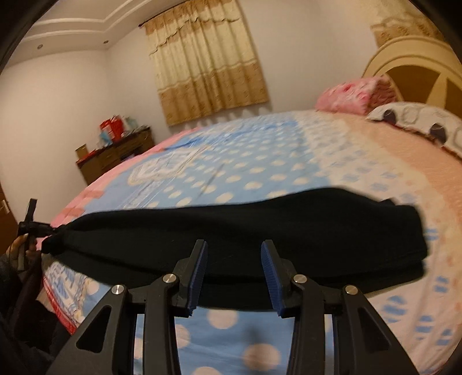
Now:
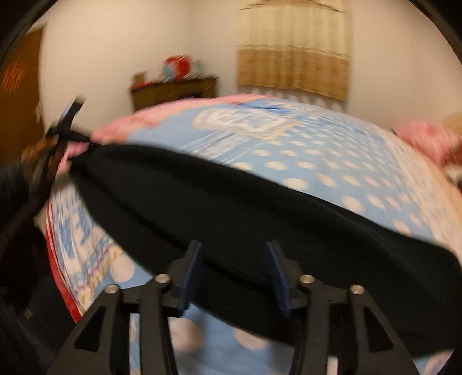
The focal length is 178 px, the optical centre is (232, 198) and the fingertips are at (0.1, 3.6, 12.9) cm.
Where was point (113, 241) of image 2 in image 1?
[86, 276]
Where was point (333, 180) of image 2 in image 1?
[214, 186]
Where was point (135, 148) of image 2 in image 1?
[89, 217]
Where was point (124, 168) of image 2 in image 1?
[84, 233]
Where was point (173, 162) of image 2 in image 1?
[115, 218]
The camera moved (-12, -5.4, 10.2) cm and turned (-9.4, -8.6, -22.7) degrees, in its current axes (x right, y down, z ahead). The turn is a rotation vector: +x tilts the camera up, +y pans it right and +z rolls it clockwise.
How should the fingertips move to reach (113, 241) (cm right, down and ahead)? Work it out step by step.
In image 1: (86, 276)
Lens distortion: large, but it mostly cancels out here
With the camera's turn undone = (86, 276) rotated by (9.4, 8.6, 22.7) degrees = (119, 190)
Disparity in y = 190 - 241 = -51 px
Pixels from centre = 190 - 198 = -8 px
Depth = (focal length × move down - pixels from centre × move ahead) / disparity = (178 × (-5.4) - (-8) × 10.2) / (-51) = (-961.2 - (-81.6)) / (-51) = -879.6 / (-51) = 17.2 cm
Right of the camera ≈ -14.1 cm
Down from the camera ≈ 5.0 cm
From the fingertips = (right, down, depth) - fingertips = (-14.1, 5.0, 17.2) - (0.1, 3.6, 12.9) = (-14.2, 1.4, 4.3) cm
Is that point where the fingertips would close? no
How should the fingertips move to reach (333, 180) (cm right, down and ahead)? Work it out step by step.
In image 1: (214, 186)
Lens distortion: too large to triangulate
Depth ≈ 25.3 cm
Right of the camera ≈ 16.3 cm
Down from the camera ≈ -3.0 cm
From the fingertips = (right, down, depth) - fingertips = (16.3, -3.0, 25.3) - (0.1, 3.6, 12.9) = (16.2, -6.6, 12.4) cm
Is that point where the fingertips would close? no
